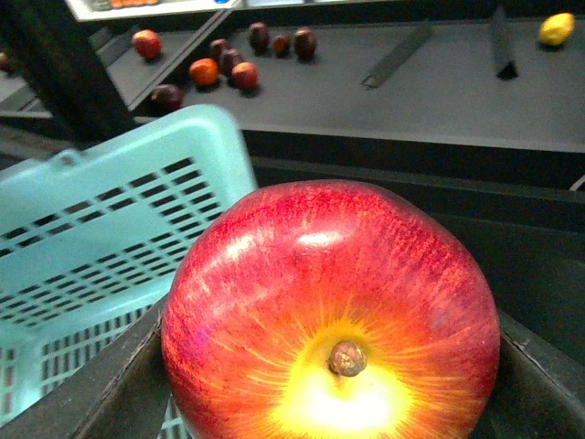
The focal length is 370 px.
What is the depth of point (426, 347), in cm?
6.5
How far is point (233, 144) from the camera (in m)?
0.241
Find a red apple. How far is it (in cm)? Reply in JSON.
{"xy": [329, 312], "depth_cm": 6.5}
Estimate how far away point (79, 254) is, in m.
0.325
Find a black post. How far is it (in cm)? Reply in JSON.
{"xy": [59, 69], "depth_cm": 75.6}
